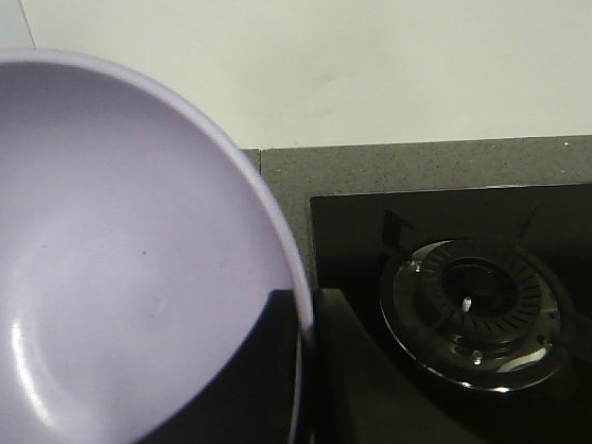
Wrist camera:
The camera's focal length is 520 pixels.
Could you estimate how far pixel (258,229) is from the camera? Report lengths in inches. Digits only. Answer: 5.8
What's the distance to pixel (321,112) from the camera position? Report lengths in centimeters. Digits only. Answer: 65.1
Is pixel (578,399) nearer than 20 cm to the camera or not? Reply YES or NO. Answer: NO.
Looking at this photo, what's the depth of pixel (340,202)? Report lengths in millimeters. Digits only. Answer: 605
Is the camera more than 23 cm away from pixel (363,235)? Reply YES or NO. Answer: YES.
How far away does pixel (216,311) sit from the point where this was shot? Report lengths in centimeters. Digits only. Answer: 15.9
